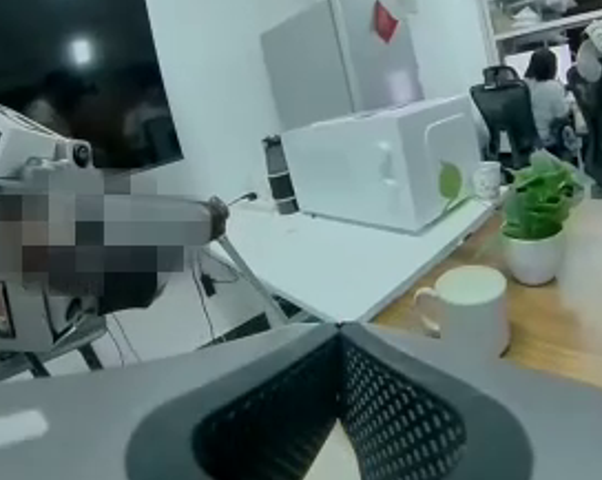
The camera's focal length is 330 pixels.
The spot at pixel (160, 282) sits 238 mm from the camera.
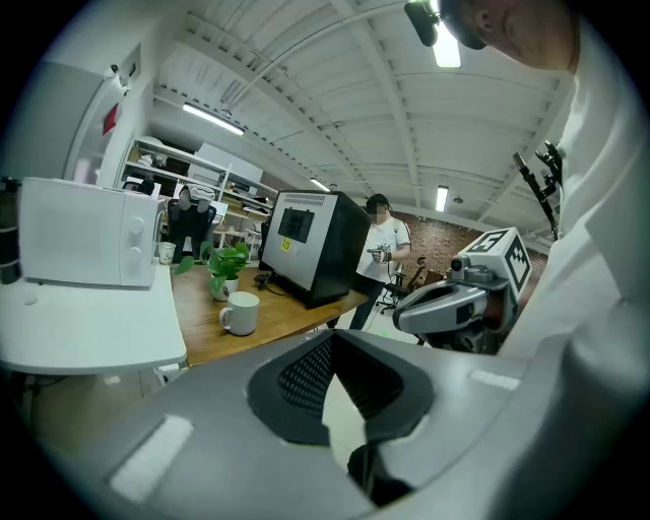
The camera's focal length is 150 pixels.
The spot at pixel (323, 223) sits 585 mm from the camera.
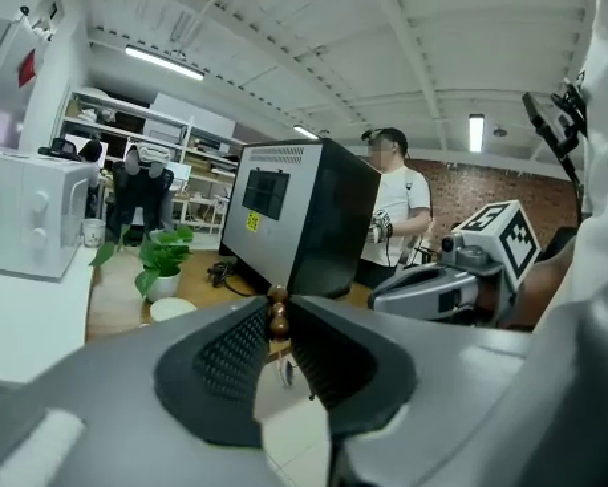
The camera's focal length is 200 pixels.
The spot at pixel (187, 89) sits 2651 mm from the camera.
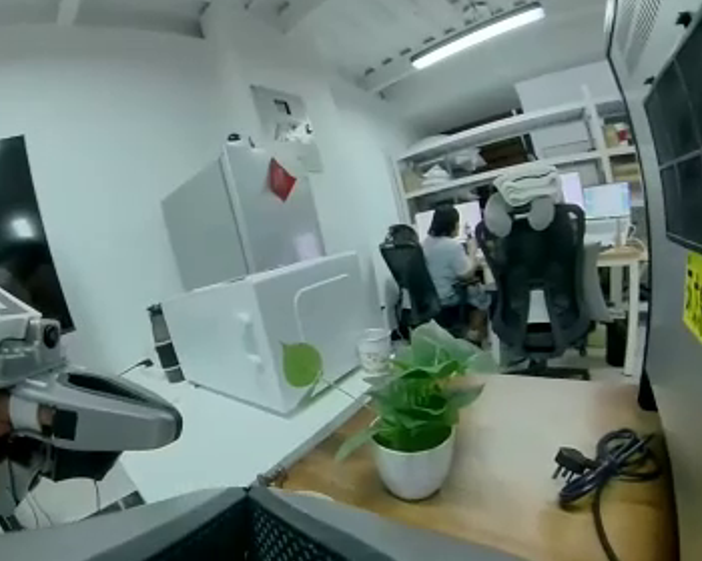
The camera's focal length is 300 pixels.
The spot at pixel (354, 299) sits 667 mm from the camera.
